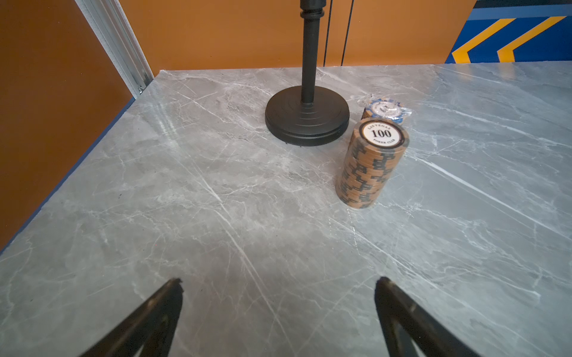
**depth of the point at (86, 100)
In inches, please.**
roughly 11.6 in

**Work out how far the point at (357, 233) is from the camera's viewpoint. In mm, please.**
roughly 176 mm

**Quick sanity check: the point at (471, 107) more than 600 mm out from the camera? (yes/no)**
no

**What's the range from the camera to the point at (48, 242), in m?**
roughly 0.185 m

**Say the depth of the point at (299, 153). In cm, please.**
roughly 23.8 cm

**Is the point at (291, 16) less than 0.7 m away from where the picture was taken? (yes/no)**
yes

